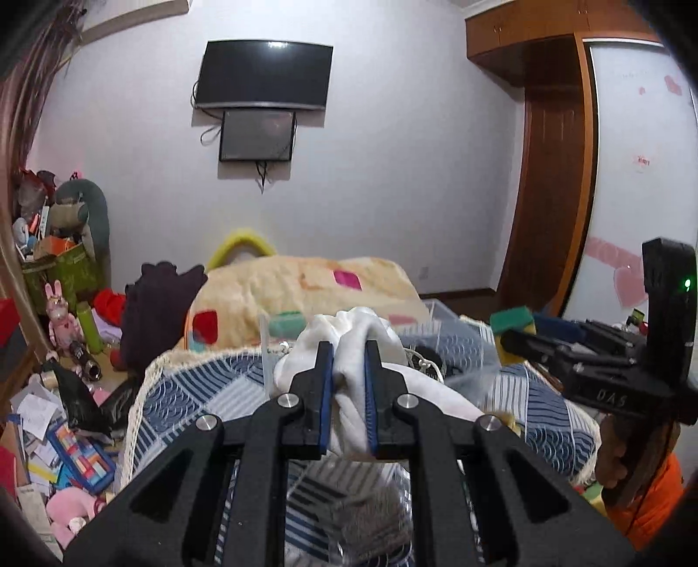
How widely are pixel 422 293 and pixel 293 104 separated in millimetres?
1645

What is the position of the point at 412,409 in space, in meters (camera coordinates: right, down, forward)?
(0.019, 0.038, 0.072)

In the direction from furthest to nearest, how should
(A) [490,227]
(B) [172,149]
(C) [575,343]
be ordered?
(A) [490,227] → (B) [172,149] → (C) [575,343]

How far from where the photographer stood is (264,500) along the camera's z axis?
41 millimetres

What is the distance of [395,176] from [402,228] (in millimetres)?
361

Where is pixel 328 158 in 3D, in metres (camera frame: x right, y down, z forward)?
(-0.122, -0.722, 1.444)

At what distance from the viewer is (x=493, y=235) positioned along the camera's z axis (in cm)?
212.3

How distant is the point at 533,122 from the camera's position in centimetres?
160.0

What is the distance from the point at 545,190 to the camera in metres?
1.655

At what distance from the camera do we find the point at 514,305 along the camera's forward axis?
2.085 m

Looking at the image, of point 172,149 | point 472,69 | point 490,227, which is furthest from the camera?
point 490,227

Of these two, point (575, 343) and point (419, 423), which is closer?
point (419, 423)

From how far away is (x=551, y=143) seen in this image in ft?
4.885

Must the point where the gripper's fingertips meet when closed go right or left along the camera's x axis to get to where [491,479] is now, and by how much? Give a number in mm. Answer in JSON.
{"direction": "right", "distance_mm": 36}

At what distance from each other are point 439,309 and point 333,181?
1.318m

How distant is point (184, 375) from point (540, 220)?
2.385 meters

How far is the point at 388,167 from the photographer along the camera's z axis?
5.194ft

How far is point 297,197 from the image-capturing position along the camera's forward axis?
1.480 m

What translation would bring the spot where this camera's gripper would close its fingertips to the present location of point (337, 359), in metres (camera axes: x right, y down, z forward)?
(-0.005, -0.002, -0.020)

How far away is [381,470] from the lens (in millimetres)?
208

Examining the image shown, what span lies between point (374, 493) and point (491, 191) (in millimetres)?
2300

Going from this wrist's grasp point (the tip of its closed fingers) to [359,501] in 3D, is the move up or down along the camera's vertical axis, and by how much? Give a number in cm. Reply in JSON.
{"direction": "down", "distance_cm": 15.9}

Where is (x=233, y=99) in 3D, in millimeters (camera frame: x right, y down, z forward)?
(-611, -958, 1072)

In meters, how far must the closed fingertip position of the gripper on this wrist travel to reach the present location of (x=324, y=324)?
0.018

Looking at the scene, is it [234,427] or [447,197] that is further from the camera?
[447,197]

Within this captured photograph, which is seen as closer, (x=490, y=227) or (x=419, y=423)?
(x=419, y=423)

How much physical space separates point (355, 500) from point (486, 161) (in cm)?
226.9
